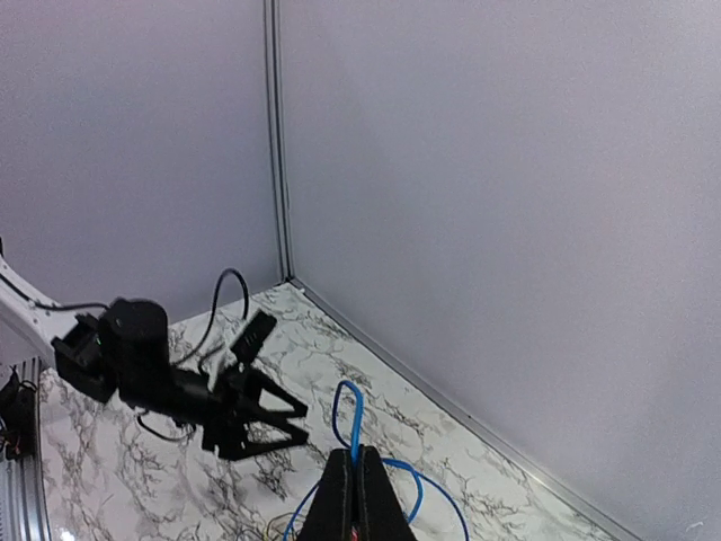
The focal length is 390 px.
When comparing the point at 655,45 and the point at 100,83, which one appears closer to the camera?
the point at 655,45

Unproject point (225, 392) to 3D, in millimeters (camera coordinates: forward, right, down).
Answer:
(357, -123, 123)

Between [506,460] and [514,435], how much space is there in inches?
1.76

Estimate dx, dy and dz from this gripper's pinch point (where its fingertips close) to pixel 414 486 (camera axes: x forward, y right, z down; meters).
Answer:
(0.429, 0.095, 0.281)

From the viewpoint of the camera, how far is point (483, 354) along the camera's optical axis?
0.584 metres

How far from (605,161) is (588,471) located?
1.454 ft

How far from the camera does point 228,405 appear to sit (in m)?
0.349

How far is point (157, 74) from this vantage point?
2.286ft

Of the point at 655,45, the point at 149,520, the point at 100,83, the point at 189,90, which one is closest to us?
the point at 655,45

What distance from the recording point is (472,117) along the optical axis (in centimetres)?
47.8

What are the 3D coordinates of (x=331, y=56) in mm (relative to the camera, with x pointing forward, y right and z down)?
(672, -37, -403)

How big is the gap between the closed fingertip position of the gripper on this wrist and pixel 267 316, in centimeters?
29.2

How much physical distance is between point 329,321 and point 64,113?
75.1 centimetres

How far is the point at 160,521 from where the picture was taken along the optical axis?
1.458 ft

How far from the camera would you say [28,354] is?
28.36 inches

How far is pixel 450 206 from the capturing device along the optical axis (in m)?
0.562

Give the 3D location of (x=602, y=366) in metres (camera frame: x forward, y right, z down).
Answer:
(0.415, 0.321, 0.127)

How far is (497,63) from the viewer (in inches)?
16.42

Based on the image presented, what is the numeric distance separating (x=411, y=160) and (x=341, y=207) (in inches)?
9.22

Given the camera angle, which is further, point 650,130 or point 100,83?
point 100,83

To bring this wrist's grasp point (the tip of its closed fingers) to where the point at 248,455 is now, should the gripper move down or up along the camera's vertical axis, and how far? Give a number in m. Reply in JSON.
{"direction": "down", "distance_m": 0.133}

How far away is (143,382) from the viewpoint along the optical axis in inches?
13.17

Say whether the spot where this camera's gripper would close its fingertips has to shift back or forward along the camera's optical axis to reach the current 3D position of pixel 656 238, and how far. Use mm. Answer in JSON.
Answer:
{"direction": "forward", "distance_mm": 230}

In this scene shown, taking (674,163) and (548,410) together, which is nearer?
(674,163)

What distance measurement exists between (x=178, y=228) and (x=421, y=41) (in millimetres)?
681

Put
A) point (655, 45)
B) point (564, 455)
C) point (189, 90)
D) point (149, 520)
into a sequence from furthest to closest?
point (189, 90), point (564, 455), point (149, 520), point (655, 45)

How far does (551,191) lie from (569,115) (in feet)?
0.309
